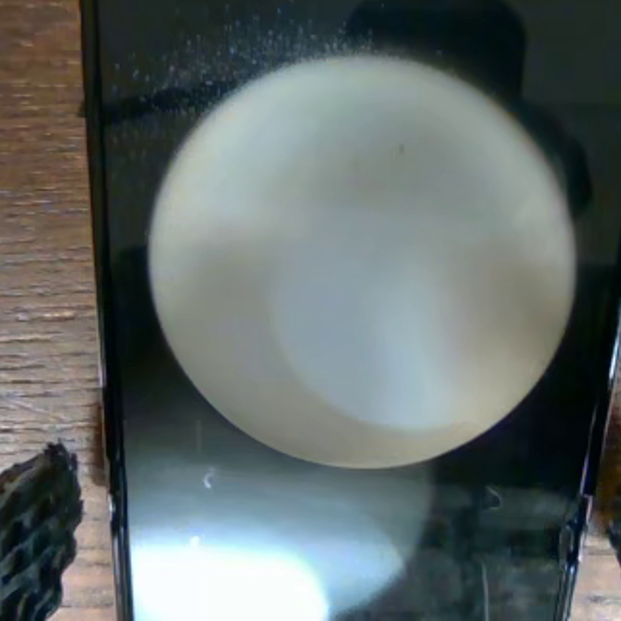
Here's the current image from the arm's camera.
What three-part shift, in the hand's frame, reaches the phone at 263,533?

left: 1.4 centimetres, down: 0.8 centimetres, back: 0.0 centimetres

